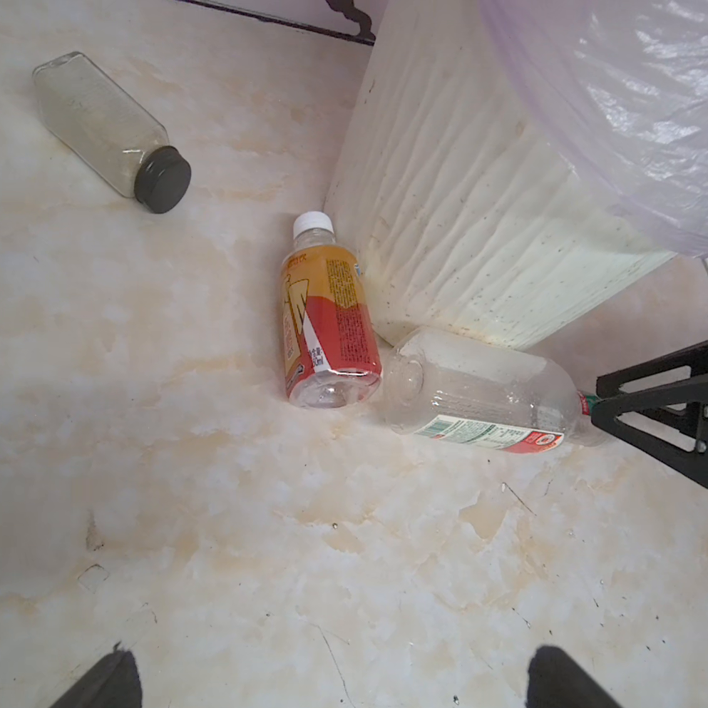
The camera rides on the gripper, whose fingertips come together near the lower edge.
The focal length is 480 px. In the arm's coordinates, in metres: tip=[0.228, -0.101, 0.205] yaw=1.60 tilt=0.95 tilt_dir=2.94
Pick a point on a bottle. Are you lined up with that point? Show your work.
Bottle: pixel (100, 122)
Where the gripper would land if lowered straight down: (218, 668)
Error right in the image ≈ -0.112 m
Error up in the image ≈ 0.306 m
Image right, in the arm's axes = (cos(yaw), sin(yaw)) = (cos(1.60), sin(1.60)) = (-0.029, 1.000)
Image up, in the arm's axes = (-sin(yaw), cos(yaw)) = (-1.000, -0.029)
Move = error right * image right + error up * image up = -0.112 * (-0.029, 1.000) + 0.306 * (-1.000, -0.029) = (-0.303, -0.121) m
Goal = tip + move = (0.228, -0.101) + (-0.303, -0.121) = (-0.075, -0.222) m
Length of the move = sqrt((-0.303)^2 + (-0.121)^2) = 0.326 m
Lined up (within 0.02 m)? 0.326 >= 0.02, so no
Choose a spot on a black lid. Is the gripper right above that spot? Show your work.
Black lid: pixel (162, 176)
Where the gripper would land if lowered straight down: (218, 668)
Error right in the image ≈ -0.069 m
Error up in the image ≈ 0.282 m
Image right, in the arm's axes = (cos(yaw), sin(yaw)) = (cos(1.60), sin(1.60)) = (-0.029, 1.000)
Image up, in the arm's axes = (-sin(yaw), cos(yaw)) = (-1.000, -0.029)
Move = error right * image right + error up * image up = -0.069 * (-0.029, 1.000) + 0.282 * (-1.000, -0.029) = (-0.280, -0.077) m
Goal = tip + move = (0.228, -0.101) + (-0.280, -0.077) = (-0.052, -0.178) m
Length of the move = sqrt((-0.280)^2 + (-0.077)^2) = 0.290 m
Lined up (within 0.02 m)? 0.290 >= 0.02, so no
